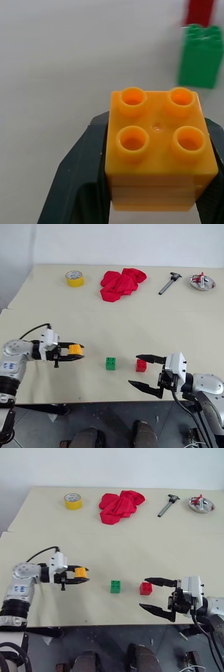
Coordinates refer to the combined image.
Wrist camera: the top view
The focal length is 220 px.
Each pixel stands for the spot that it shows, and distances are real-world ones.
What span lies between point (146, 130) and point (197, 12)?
210 millimetres

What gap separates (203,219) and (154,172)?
29mm

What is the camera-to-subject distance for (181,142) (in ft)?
0.216

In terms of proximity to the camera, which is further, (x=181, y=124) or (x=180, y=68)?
(x=180, y=68)

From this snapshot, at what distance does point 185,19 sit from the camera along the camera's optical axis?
239 mm

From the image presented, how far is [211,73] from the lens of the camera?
16.3 cm

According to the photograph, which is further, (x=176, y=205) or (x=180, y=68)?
(x=180, y=68)

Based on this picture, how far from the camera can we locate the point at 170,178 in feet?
0.203

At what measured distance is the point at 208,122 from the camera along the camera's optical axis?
0.254 ft

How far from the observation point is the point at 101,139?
0.072 meters

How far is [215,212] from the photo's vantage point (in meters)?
0.064

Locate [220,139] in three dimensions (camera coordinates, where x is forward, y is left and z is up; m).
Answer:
(0.070, -0.037, -0.009)

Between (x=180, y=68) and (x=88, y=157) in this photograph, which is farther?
(x=180, y=68)

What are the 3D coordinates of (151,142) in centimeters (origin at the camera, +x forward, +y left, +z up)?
(6.6, -1.2, -0.9)

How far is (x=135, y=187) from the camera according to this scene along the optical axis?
0.222 ft

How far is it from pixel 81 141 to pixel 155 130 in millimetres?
25
